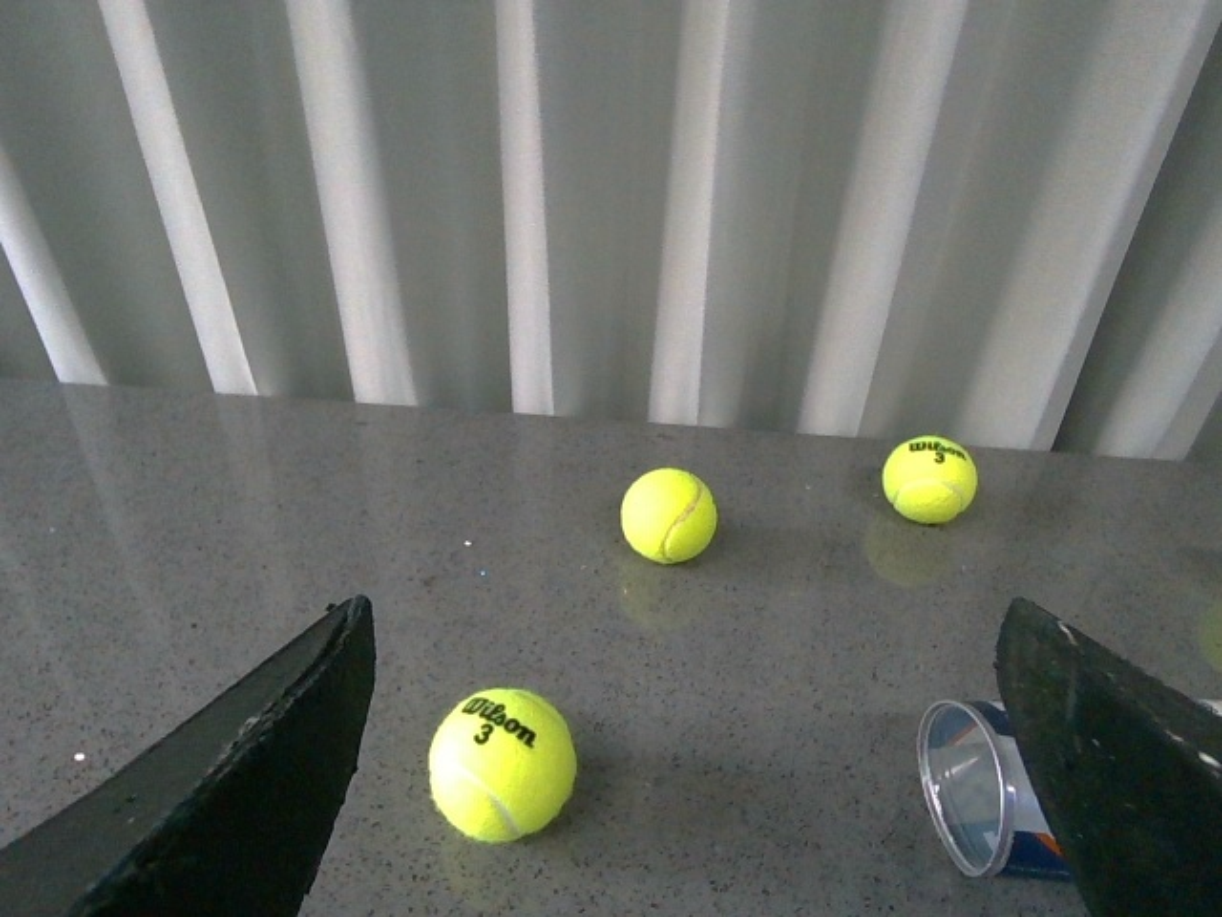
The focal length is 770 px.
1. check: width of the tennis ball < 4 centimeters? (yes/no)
No.
